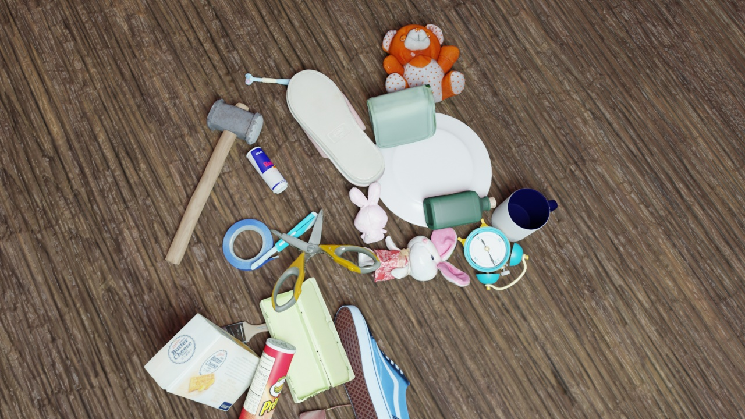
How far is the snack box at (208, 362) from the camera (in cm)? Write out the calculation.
Endpoints: (168, 341), (243, 393)
Actual size ≈ 14.3 cm
Size in the image = √((243 − 168)² + (393 − 341)²) = 91 px
Focal length ≈ 530 px
Distance = focal length × actual size / size in the image = 530 × 14.3 / 91 = 83.3 cm
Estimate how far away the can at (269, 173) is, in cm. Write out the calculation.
Endpoints: (251, 149), (283, 191)
Actual size ≈ 10.1 cm
Size in the image = √((283 − 251)² + (191 − 149)²) = 53 px
Distance = focal length × actual size / size in the image = 530 × 10.1 / 53 = 101.0 cm
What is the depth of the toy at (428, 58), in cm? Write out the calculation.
Endpoints: (385, 82), (464, 81)
Actual size ≈ 16.0 cm
Size in the image = √((464 − 385)² + (82 − 81)²) = 79 px
Distance = focal length × actual size / size in the image = 530 × 16.0 / 79 = 107.3 cm
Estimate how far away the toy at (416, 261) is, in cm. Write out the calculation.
Endpoints: (374, 278), (470, 278)
Actual size ≈ 17.4 cm
Size in the image = 470 − 374 = 96 px
Distance = focal length × actual size / size in the image = 530 × 17.4 / 96 = 96.1 cm
